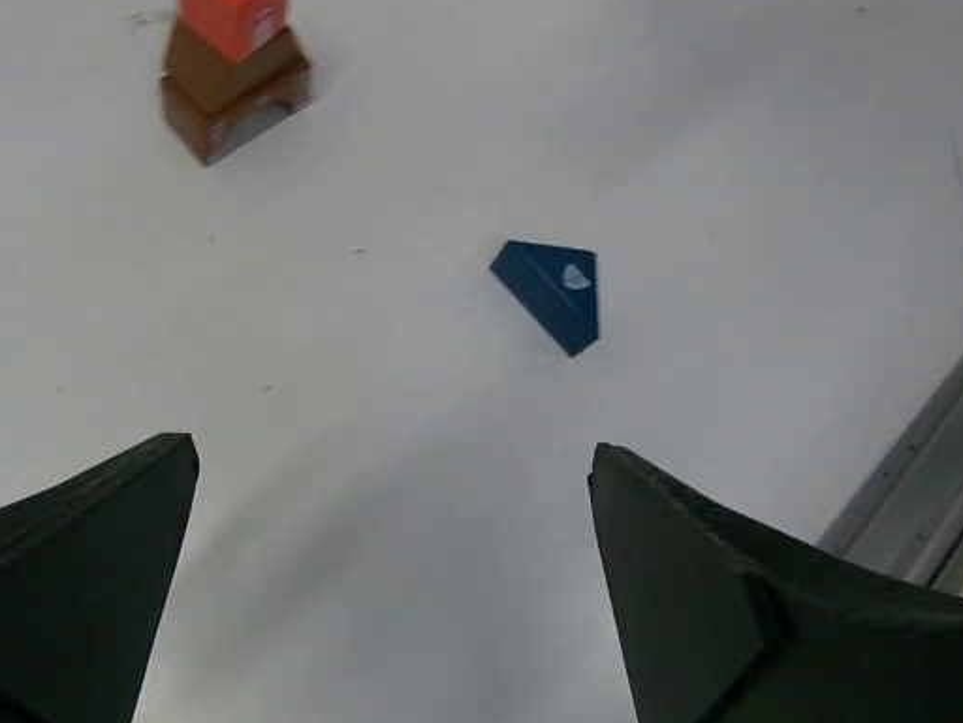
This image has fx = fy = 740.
- If the photo were rotated 90 degrees counterclockwise, would the brown block @ column 211, row 80 appear below or above the blue block @ column 553, row 281?
= below
- A curtain is lowered over the photo from its top edge. Which of the blue block @ column 553, row 281 or the brown block @ column 211, row 80 gets covered first?
= the brown block
- After turning the image 90 degrees clockwise, is the blue block @ column 553, row 281 below or above the brown block @ column 211, row 80?
= below
